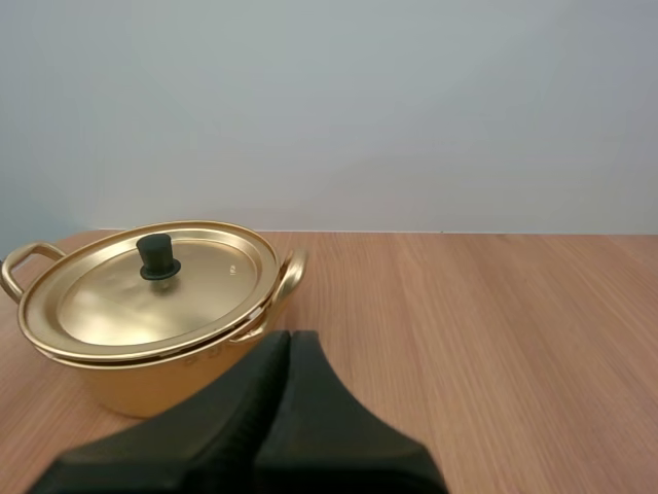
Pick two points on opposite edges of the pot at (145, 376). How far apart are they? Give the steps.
True span ≈ 14.9 cm
Edge pixels: (28, 339), (286, 300)
Span in pixels = √((286 − 28)² + (339 − 300)²) = 261 px
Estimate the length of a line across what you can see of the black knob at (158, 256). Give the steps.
True span ≈ 3.3 cm
Edge pixels: (155, 233), (161, 280)
Span in pixels = √((161 − 155)² + (280 − 233)²) = 47 px
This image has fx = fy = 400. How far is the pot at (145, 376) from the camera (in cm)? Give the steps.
Depth = focal length × true span / span in pixels = 400 × 14.9 / 261 = 22.8 cm
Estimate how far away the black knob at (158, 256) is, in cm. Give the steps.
Depth = focal length × true span / span in pixels = 400 × 3.3 / 47 = 28.1 cm
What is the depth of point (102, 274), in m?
0.290
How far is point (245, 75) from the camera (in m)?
0.411
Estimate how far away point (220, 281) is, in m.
0.280
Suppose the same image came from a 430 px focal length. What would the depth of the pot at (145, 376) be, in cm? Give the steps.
Depth = focal length × true span / span in pixels = 430 × 14.9 / 261 = 24.5 cm
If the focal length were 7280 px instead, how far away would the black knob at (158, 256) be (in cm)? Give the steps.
Depth = focal length × true span / span in pixels = 7280 × 3.3 / 47 = 511.1 cm
